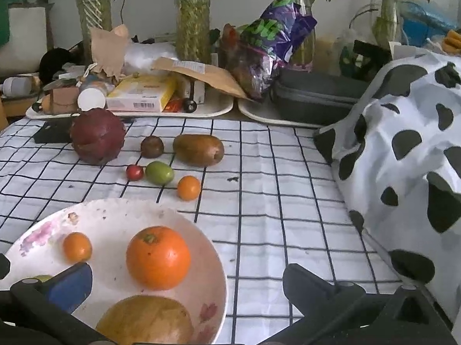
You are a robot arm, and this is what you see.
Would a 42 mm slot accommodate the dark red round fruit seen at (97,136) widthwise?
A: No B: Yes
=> A
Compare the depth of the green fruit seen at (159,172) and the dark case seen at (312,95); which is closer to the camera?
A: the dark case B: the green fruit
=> B
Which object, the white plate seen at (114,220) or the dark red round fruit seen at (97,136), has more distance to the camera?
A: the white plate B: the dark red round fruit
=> B
